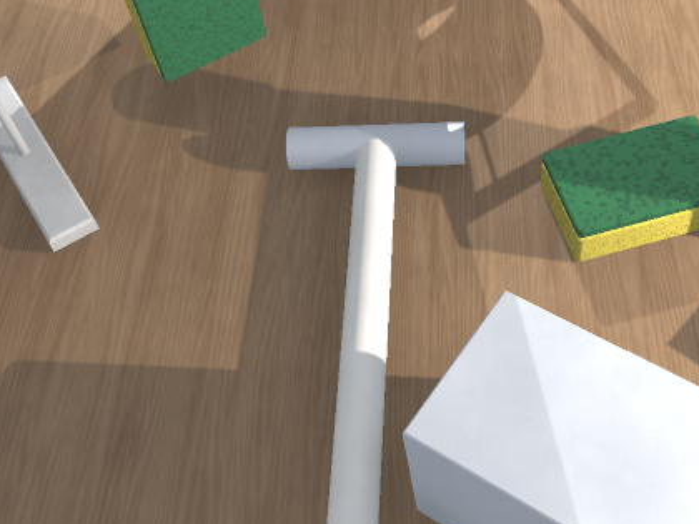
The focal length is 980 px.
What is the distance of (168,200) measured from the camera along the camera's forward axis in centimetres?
63.0

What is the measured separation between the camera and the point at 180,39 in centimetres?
61.9

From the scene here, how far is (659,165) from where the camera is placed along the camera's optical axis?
1.832 feet

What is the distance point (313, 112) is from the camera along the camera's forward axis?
660 mm

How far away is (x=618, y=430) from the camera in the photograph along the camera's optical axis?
1.332 ft

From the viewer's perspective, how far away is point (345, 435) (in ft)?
1.616

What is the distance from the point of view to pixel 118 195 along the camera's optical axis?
63.8 centimetres

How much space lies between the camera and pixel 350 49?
69.1 cm

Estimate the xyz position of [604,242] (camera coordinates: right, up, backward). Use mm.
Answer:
(145, 11, -550)

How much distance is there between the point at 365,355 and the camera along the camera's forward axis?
0.516 meters
